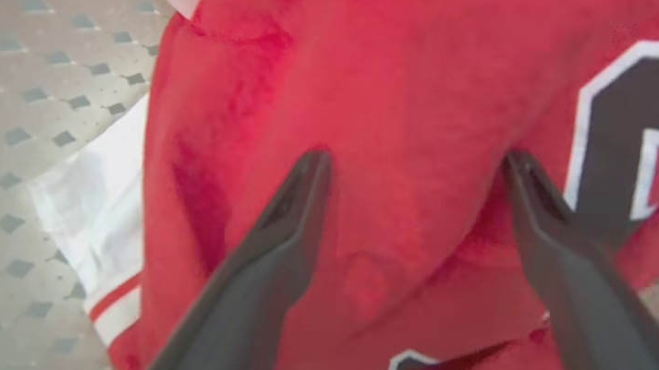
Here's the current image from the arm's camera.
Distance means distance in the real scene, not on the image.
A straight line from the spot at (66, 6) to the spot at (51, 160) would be 5.0 centimetres long.
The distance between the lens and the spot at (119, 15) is 14.9 centimetres.
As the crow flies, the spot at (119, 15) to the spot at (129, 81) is 2.7 centimetres.
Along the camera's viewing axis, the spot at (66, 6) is 13.6 centimetres out.
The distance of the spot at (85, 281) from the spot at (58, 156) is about 4.1 centimetres.
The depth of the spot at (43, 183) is 16.0 centimetres.
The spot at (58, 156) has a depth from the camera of 16.4 centimetres.
